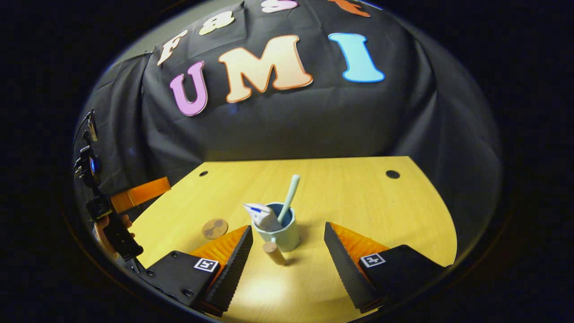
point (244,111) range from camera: 59 cm
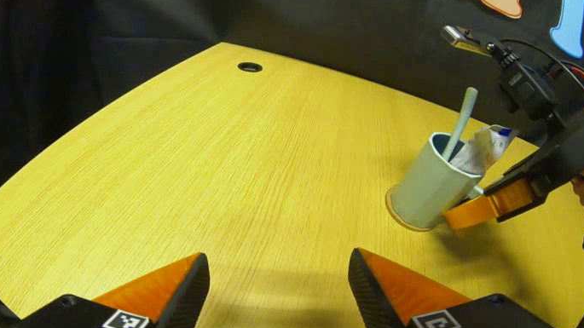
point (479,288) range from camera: 23 cm
